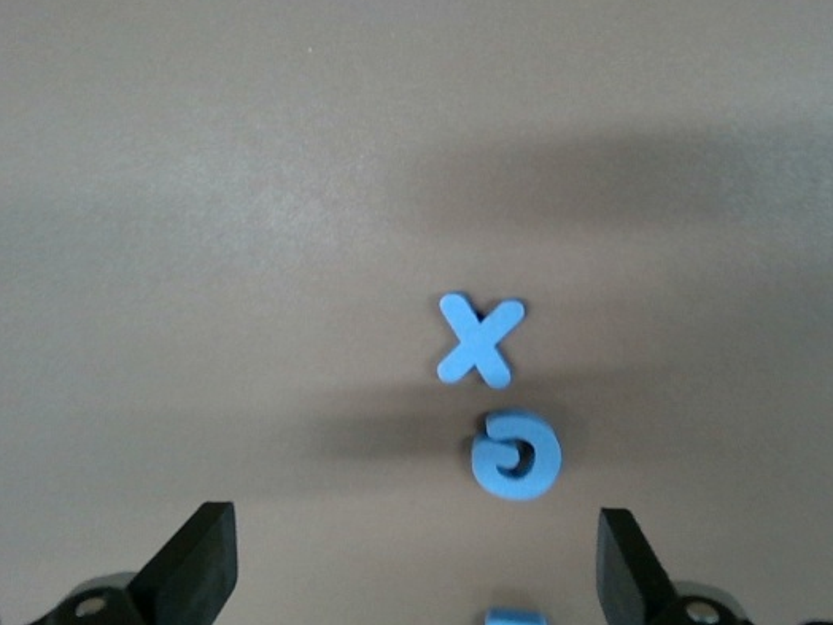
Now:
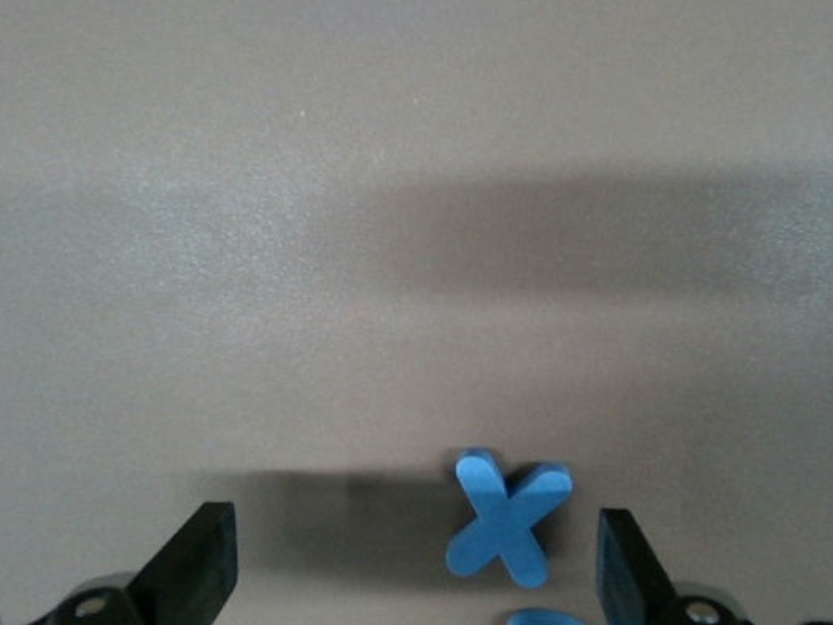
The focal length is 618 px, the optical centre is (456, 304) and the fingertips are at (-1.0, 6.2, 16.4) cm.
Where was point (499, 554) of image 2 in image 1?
[475, 363]
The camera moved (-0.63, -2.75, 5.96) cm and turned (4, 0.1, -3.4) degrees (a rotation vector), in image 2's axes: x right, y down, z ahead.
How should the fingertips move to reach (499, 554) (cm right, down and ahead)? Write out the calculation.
Match in image 1: (475, 363)
Lens distortion: small
With the camera's turn undone = (475, 363) rotated by (-4, -0.1, 3.4) degrees = (469, 408)
Parallax in y = 408 - 554 = -146 px
Pixels from centre = 408 - 304 = 104 px
Depth = (focal length · move down - pixels from centre · move ahead) / parallax = (618 · (-2.75) - 104 · 5.96) / (-146) = (-1699.5 - 619.84) / (-146) = -2319.34 / (-146) = 15.9 cm
Right of the camera = (x - centre x) · depth / focal length = (499 - 456) · 15.9 / 618 = 1.1 cm
Down from the camera = (y - centre y) · depth / focal length = (554 - 304) · 15.9 / 618 = 6.4 cm
Offset = (right, down, depth) - fingertips = (1.1, 6.4, 15.9) - (-1.0, 6.2, 16.4) = (2.1, 0.2, -0.5) cm
Between the fingers? maybe
